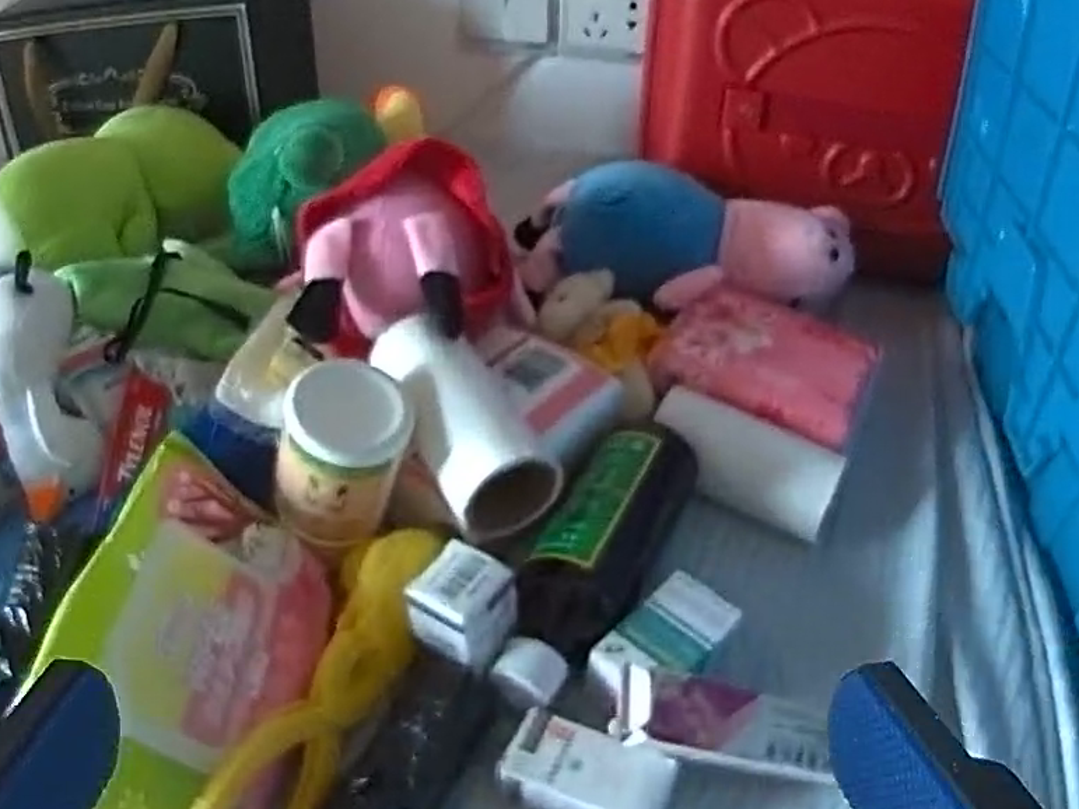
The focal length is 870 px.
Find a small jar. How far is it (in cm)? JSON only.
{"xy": [347, 423], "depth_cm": 33.5}
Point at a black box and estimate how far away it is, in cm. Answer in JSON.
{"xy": [223, 31], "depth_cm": 58.4}
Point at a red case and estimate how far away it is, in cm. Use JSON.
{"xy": [806, 51], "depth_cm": 47.0}
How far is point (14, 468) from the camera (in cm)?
40.2
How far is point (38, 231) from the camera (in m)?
0.497
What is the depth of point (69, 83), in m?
0.627
